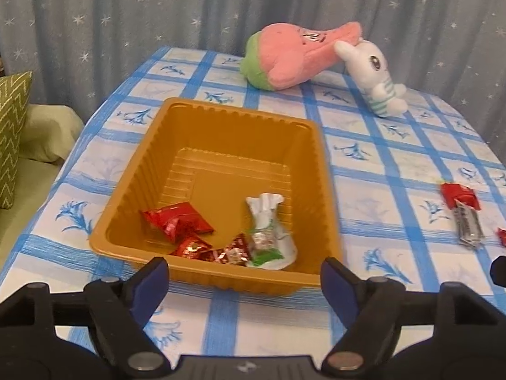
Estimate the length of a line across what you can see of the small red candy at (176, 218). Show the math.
Physical size ≈ 3.6 cm
Edges: (173, 204), (181, 239)
Size in the image = √((181 − 173)² + (239 − 204)²) = 36 px
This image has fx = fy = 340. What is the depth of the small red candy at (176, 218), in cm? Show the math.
Depth = focal length × physical size ÷ size in the image = 340 × 3.6 ÷ 36 = 34.0 cm
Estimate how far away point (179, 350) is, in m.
0.257
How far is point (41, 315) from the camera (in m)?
0.072
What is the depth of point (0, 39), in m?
0.793
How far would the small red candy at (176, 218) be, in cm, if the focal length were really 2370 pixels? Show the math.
Depth = focal length × physical size ÷ size in the image = 2370 × 3.6 ÷ 36 = 237.0 cm
